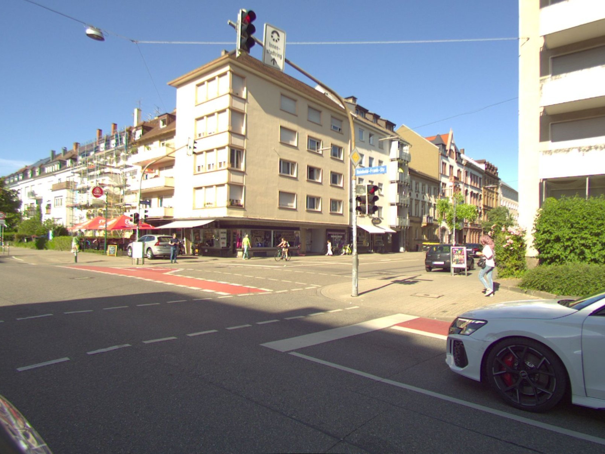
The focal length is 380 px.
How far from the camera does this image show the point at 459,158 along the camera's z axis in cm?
6879

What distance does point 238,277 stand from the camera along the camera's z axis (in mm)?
15370

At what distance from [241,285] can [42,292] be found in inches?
219

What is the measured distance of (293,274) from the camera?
1715 centimetres

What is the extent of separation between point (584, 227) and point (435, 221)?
49247 millimetres

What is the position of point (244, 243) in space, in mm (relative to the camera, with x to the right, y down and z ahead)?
(-4257, 1190, 27623)

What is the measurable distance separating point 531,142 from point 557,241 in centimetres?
611

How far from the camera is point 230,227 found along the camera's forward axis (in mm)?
30266

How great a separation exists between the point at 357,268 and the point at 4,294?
16.4 meters

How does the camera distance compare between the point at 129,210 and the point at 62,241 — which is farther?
the point at 129,210

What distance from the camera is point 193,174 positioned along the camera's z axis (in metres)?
31.1

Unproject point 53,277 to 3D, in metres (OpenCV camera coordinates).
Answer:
(-9.21, 1.80, 14.09)

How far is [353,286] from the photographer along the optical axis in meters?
13.1

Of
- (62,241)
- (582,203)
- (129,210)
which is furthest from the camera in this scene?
(129,210)

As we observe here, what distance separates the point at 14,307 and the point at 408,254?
45.5 m

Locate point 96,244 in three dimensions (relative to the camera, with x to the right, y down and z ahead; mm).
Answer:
(-19189, 1602, 35533)

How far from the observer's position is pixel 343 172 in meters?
39.9

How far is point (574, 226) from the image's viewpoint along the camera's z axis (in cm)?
1146

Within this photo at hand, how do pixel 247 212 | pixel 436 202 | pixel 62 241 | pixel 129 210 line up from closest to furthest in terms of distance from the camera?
pixel 247 212 < pixel 62 241 < pixel 129 210 < pixel 436 202

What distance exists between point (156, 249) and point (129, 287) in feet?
46.9

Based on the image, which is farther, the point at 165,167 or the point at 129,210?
the point at 129,210

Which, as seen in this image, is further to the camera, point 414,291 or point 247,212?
point 247,212

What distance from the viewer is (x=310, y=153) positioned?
3561 cm
